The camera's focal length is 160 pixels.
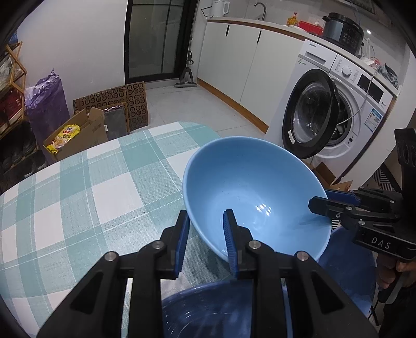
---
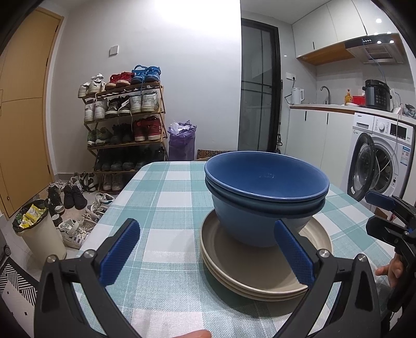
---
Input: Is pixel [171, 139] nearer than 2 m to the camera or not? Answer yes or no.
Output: yes
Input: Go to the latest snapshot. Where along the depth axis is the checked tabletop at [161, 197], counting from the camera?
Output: approximately 0.364 m
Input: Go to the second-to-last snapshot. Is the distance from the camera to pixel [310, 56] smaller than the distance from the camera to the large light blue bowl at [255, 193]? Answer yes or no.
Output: no
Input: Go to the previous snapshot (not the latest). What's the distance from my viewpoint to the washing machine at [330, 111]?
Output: approximately 0.442 m
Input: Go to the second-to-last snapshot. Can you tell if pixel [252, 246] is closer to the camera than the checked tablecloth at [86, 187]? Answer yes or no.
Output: yes
